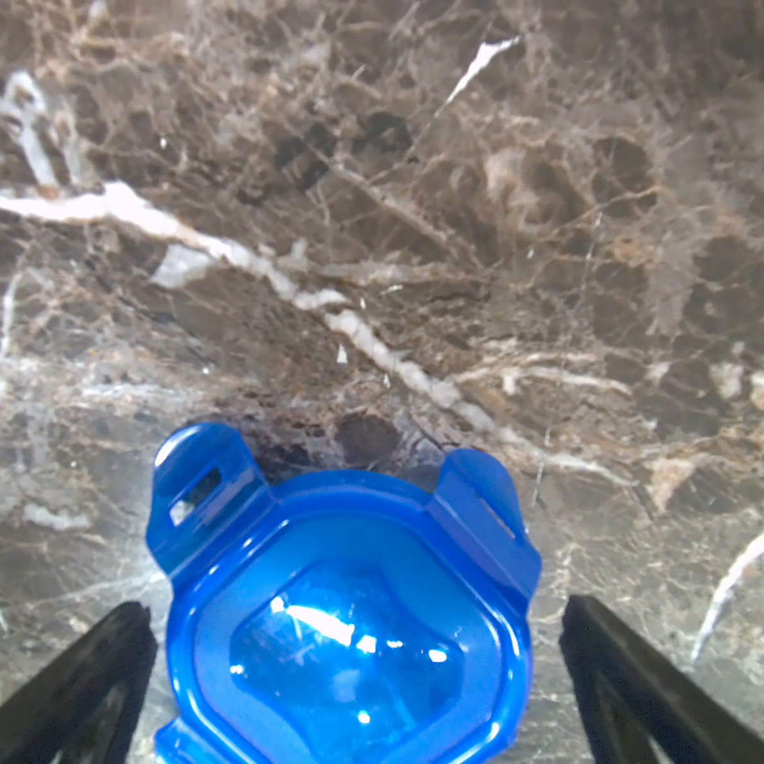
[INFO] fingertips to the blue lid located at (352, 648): 0.2 centimetres to the left, 0.5 centimetres down, 0.2 centimetres back.
